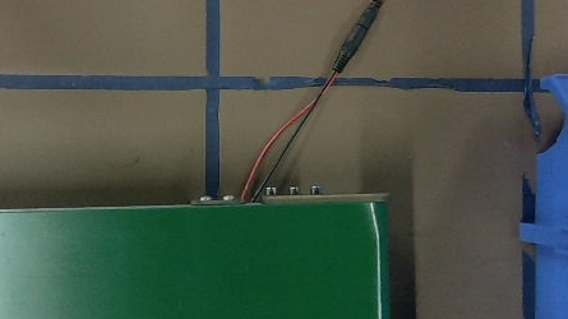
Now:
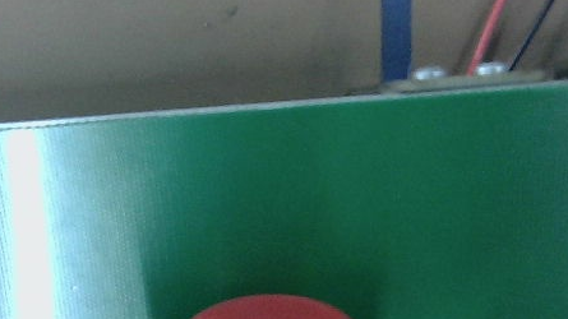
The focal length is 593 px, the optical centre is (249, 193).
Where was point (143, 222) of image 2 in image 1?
[90, 251]
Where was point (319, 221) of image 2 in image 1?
[159, 253]
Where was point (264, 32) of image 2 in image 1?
[151, 170]
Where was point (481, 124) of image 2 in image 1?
[219, 219]
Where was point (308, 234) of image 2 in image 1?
[154, 258]
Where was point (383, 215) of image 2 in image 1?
[183, 251]
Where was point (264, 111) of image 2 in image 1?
[139, 210]
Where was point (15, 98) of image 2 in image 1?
[26, 195]
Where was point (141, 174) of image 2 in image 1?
[90, 232]
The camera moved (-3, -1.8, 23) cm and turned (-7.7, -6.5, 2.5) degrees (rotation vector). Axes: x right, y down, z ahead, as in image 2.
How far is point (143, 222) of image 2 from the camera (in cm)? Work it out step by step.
Match in image 1: (90, 251)
Lens distortion: small
Without the rotation = (90, 251) rotated by (7.7, 6.5, -2.5) degrees = (162, 176)
Shift in y = 176 - 222 = -46 px
Pixels from centre = 176 - 193 = -17 px
Depth = (focal length · move down - pixels from centre · move ahead) / shift = (593 · (-1.8) - (-17) · 23) / (-46) = (-1067.4 - (-391)) / (-46) = -676.4 / (-46) = 14.7 cm
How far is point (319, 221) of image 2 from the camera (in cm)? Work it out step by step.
Match in image 1: (159, 253)
Lens distortion: small
Without the rotation = (159, 253) rotated by (7.7, 6.5, -2.5) degrees = (228, 175)
Shift in x = 228 - 319 = -91 px
Pixels from centre = 228 - 249 = -21 px
Depth = (focal length · move right - pixels from centre · move ahead) / shift = (593 · (-3) - (-21) · 23) / (-91) = (-1779 - (-483)) / (-91) = -1296 / (-91) = 14.2 cm
